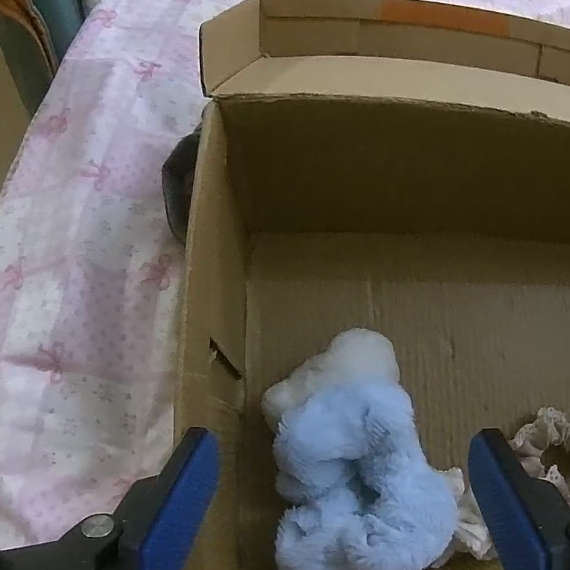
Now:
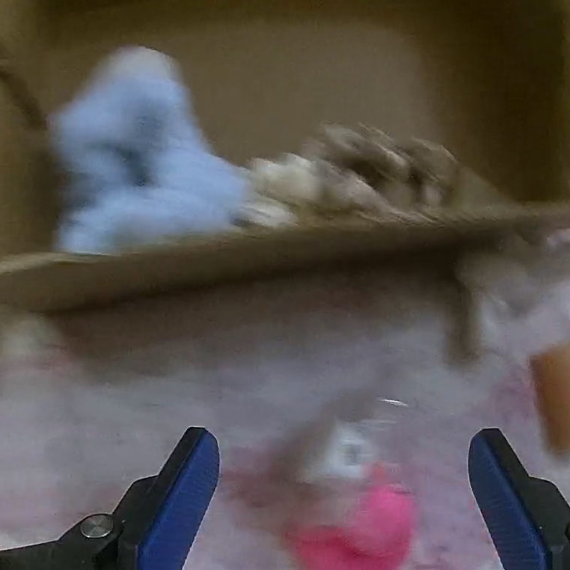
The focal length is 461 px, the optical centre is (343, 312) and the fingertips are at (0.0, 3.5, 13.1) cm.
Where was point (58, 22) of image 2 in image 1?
[250, 239]
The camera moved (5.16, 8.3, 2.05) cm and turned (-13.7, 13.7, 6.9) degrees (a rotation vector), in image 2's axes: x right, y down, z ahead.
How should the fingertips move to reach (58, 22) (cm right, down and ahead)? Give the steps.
Same point in image 1: (250, 239)
Lens distortion: too large to triangulate
Depth ≈ 18.7 cm
Right of the camera ≈ -16.2 cm
Down from the camera ≈ -16.5 cm
Offset = (right, down, depth) − fingertips = (-16.2, -16.5, 18.7) − (0.0, 3.5, 13.1) = (-16.2, -20.0, 5.6) cm
Between the fingers? no
